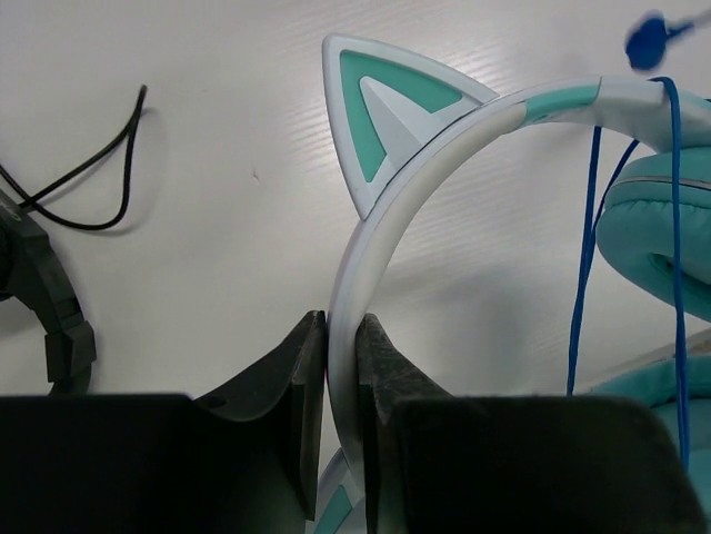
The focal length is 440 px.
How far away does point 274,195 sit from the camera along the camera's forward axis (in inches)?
10.35

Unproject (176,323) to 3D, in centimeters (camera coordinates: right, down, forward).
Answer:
(-10.9, 3.0, 25.8)

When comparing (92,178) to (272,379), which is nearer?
(272,379)

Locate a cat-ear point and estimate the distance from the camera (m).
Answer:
(378,122), 0.124 m

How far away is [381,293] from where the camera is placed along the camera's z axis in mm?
267

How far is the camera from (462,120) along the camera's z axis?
12.5cm

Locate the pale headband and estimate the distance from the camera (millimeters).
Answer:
[400, 200], 122 millimeters

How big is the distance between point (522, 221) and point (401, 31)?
0.141 m

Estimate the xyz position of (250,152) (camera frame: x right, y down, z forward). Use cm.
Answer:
(-6.5, -7.3, 26.2)

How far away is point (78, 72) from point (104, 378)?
0.182m

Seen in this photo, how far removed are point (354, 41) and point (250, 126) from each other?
157 mm

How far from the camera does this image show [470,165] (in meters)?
0.271

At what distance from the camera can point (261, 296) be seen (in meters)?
0.262

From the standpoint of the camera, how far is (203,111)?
26.0 cm

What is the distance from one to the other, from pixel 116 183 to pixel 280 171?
0.097 meters

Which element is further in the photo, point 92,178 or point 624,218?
point 92,178

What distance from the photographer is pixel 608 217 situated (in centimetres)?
15.3

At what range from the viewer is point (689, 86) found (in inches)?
11.07

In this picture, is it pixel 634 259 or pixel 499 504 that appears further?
pixel 634 259

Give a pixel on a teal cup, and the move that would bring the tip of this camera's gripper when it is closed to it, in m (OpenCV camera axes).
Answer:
(657,233), offset (0.100, -0.029, -0.013)
